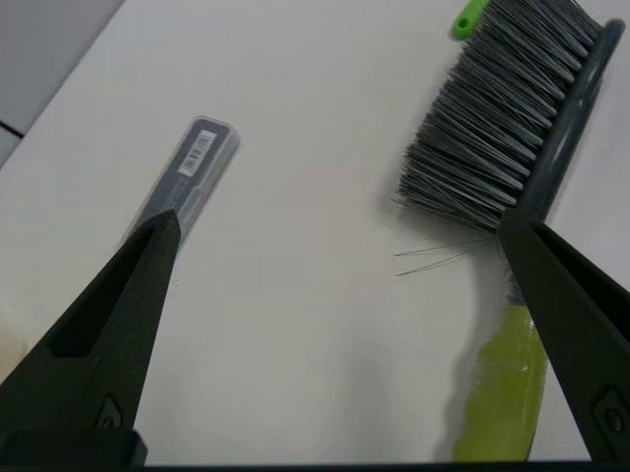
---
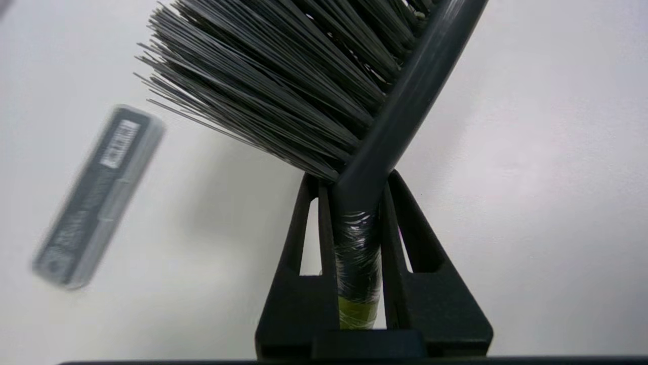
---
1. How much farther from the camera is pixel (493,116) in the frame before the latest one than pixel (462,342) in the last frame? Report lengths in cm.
15.2 centimeters
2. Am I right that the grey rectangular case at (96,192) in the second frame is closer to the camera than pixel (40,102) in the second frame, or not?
yes
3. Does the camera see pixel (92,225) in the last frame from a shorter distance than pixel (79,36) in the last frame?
yes
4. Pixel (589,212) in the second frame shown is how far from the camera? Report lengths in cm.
19.5 centimeters
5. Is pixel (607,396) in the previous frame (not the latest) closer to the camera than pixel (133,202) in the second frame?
yes
